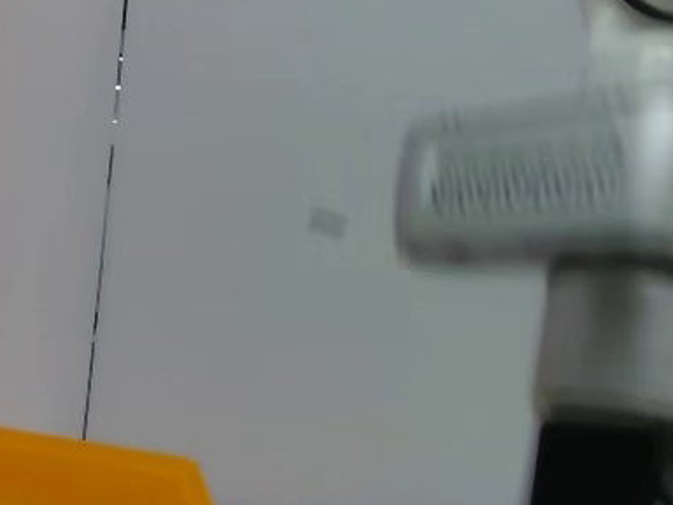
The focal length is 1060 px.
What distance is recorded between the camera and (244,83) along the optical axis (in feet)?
2.964

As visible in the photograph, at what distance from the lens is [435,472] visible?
2.849ft

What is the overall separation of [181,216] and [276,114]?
0.391 ft

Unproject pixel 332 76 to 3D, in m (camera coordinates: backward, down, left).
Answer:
(-0.892, -0.147, 0.004)

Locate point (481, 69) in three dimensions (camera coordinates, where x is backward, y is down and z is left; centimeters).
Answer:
(-87.2, -14.9, -11.7)

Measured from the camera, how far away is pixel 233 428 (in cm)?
89.8

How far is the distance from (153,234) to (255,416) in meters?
0.179

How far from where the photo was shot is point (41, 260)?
82.6 cm

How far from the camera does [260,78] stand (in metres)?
0.901

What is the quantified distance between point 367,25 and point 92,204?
0.276 metres

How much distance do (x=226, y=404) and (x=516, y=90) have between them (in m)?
0.352

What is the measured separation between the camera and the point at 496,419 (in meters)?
0.862

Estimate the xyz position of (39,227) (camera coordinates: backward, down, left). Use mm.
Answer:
(-819, -20, 230)

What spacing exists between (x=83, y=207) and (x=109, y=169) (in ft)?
0.173

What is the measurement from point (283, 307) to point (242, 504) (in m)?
0.168

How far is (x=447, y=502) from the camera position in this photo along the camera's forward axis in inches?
34.09

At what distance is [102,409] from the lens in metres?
0.918

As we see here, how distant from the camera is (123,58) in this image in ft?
3.019
